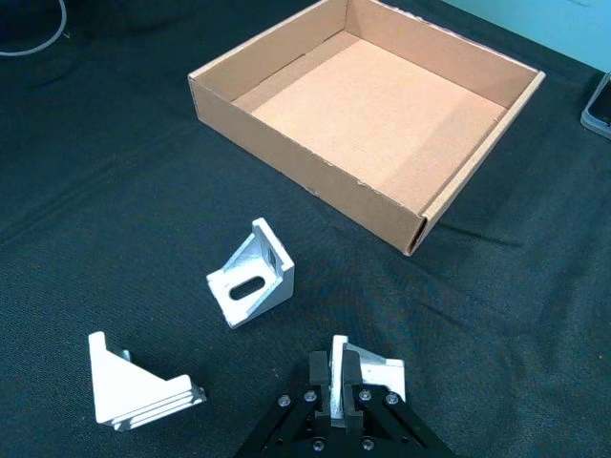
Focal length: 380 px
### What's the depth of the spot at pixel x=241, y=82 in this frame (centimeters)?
Estimated at 31.3 centimeters.

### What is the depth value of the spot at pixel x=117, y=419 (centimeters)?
Somewhere near 15.3 centimeters.

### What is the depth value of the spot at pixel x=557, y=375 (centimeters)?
Estimated at 20.8 centimeters.

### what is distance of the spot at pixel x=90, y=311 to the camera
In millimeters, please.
About 211 millimeters.

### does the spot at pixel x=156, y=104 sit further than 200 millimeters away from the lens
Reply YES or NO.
YES

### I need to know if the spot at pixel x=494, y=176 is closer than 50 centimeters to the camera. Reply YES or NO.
YES

